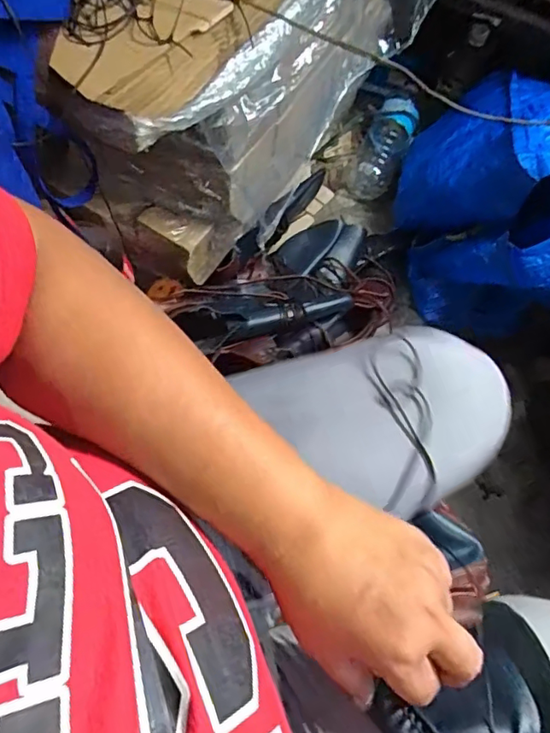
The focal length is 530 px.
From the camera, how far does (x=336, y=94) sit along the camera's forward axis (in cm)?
68.8

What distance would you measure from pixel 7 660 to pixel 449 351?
0.32 meters

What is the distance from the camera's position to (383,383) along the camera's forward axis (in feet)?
1.16

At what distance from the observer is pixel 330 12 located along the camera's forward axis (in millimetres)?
554

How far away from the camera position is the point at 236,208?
658mm

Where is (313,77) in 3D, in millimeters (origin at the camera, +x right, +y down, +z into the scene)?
(48, -357, 658)

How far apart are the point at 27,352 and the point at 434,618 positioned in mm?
231

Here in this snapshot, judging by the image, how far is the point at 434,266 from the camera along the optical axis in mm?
787

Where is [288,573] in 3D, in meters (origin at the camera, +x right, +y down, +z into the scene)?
(0.007, 0.103, 0.265)

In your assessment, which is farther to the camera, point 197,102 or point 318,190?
point 318,190

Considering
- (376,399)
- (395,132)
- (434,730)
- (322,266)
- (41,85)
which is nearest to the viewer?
(434,730)

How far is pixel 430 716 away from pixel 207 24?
54.0cm

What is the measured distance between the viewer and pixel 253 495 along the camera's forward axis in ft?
0.86

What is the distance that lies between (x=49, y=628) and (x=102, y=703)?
0.086 ft

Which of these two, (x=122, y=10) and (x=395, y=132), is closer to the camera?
(x=122, y=10)

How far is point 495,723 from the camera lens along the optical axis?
0.29 meters

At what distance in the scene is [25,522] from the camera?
153 mm

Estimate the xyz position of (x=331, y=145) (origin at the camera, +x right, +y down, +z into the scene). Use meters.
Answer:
(0.105, -0.410, 0.990)

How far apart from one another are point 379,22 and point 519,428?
0.62 m

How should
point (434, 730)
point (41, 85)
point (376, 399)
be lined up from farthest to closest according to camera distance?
point (41, 85) → point (376, 399) → point (434, 730)

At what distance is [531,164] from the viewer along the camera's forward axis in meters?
0.63

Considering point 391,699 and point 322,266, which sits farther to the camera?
point 322,266

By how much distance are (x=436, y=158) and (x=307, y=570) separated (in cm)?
73.0
